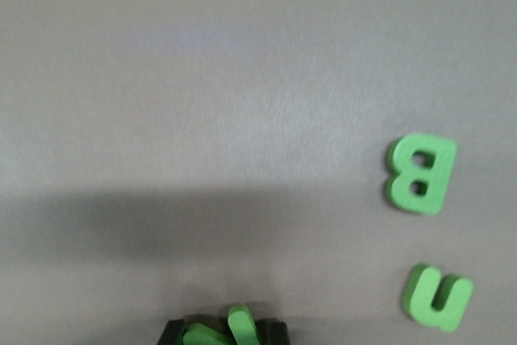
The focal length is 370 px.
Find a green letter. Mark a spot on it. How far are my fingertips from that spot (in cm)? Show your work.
Where the fingertips would meet: pixel (227, 339), depth ≈ 16.4 cm
Green letter: pixel (415, 188), depth ≈ 16.2 cm
Forward = object depth - fingertip depth = 16.2 - 16.4 = -0.2 cm
Right of the fingertips ≈ 8.4 cm
Down from the fingertips ≈ -6.8 cm
Total distance = √(forward² + right² + down²) = √((-0.2)² + 8.4² + (-6.8)²) = 10.8 cm
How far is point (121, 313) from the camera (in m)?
0.175
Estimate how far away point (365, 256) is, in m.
0.172
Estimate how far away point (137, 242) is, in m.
0.170
